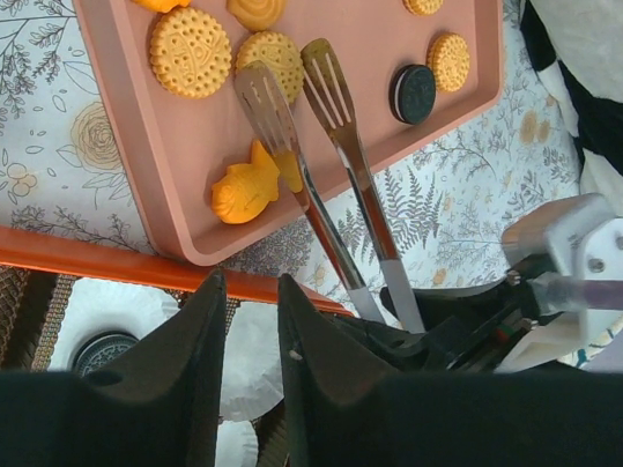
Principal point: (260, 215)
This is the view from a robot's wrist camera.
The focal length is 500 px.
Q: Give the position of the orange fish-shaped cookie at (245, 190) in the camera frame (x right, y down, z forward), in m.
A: -0.009, -0.016, 0.303
